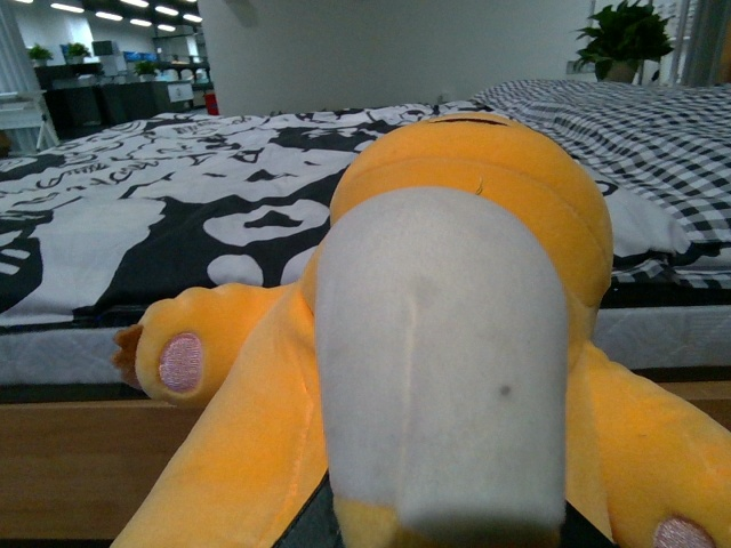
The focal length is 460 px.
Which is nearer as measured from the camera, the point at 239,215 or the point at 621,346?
the point at 621,346

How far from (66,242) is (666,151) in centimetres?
63.2

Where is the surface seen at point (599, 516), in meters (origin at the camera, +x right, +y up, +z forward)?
(0.058, -0.060, 0.113)

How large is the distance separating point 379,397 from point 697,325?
0.328 m

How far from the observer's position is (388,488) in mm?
68

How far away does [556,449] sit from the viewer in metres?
0.073

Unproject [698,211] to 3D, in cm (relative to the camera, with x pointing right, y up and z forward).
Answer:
(26.9, 5.5, 36.5)

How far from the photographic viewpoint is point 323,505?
7.0cm

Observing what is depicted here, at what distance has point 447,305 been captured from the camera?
0.255 ft

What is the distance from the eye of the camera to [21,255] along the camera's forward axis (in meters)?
0.402

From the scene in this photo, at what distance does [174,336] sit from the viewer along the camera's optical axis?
14.8cm

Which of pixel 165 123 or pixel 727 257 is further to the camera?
pixel 165 123

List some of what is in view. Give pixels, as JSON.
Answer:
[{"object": "plush toy", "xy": [480, 184]}]

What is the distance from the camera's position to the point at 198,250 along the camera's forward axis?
1.253 feet

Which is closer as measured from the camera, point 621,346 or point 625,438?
point 625,438

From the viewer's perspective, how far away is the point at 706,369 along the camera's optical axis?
320 mm
